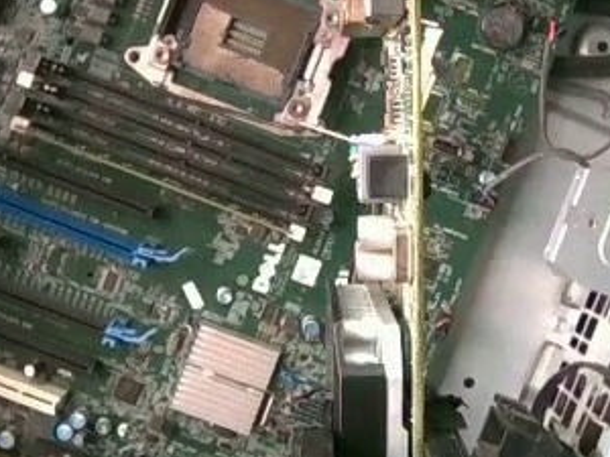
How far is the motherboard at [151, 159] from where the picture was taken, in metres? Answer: 0.389
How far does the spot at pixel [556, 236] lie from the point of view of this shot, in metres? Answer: 0.319
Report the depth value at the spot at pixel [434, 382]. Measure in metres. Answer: 0.412
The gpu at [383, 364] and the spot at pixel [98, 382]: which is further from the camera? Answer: spot at pixel [98, 382]
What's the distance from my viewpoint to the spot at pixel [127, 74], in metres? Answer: 0.388
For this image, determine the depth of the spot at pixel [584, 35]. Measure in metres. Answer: 0.402
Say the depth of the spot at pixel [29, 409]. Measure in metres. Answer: 0.401
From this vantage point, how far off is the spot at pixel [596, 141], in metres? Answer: 0.406
